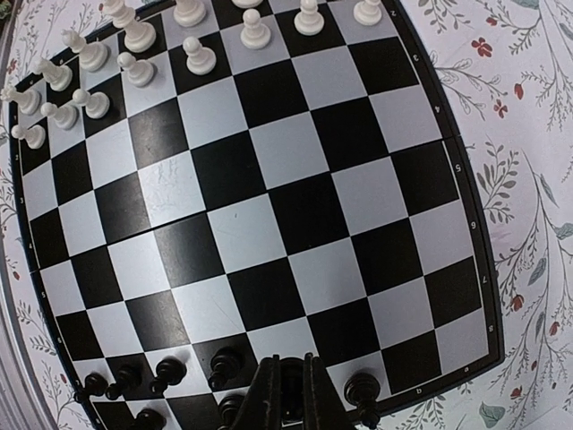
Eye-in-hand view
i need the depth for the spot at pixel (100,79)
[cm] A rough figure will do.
It's roughly 15 cm from the lens.
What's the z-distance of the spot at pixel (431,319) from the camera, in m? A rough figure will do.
0.14 m, roughly.
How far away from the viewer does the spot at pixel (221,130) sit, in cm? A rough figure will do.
Looks like 15 cm.
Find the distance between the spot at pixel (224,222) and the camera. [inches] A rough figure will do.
It's roughly 6 in from the lens.
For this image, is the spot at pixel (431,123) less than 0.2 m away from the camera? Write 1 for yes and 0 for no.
1
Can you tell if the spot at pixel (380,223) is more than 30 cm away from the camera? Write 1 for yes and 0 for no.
0
